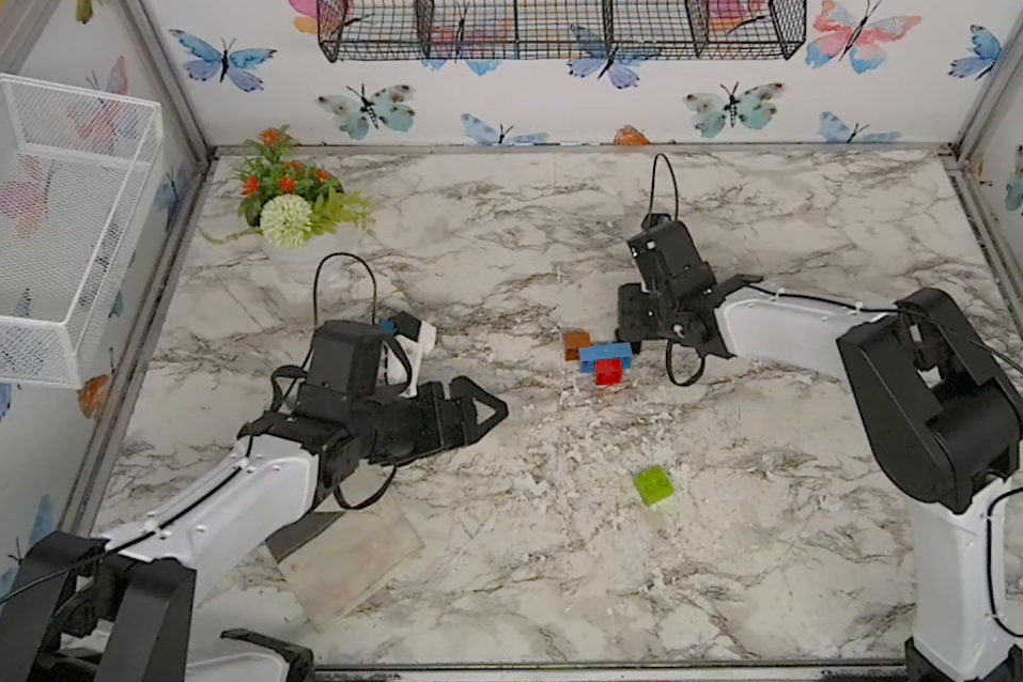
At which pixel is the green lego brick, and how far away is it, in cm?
(654, 485), 89.1 cm
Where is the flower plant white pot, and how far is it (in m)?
(301, 213), 0.940 m
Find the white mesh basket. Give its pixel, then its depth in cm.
(26, 219), 88.8 cm
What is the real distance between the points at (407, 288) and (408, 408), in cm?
31.9
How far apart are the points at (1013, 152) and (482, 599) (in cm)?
95.2
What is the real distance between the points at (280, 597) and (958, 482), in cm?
65.8
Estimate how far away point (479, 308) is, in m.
1.057
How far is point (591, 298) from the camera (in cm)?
107.0
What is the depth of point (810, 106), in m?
1.209
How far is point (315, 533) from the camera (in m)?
0.864
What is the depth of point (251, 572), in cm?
85.0
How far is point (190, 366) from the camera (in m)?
1.003
